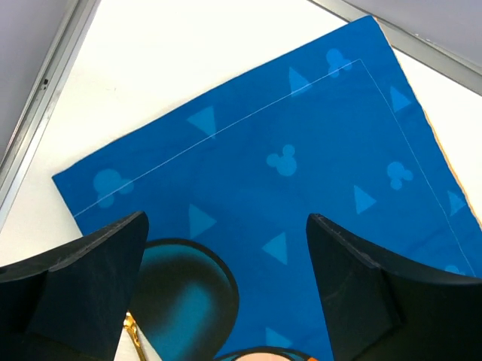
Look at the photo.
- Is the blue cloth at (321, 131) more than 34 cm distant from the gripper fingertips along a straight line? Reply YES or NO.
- NO
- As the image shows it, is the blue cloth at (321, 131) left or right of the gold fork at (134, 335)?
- right
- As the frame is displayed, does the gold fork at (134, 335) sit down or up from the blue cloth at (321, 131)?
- down
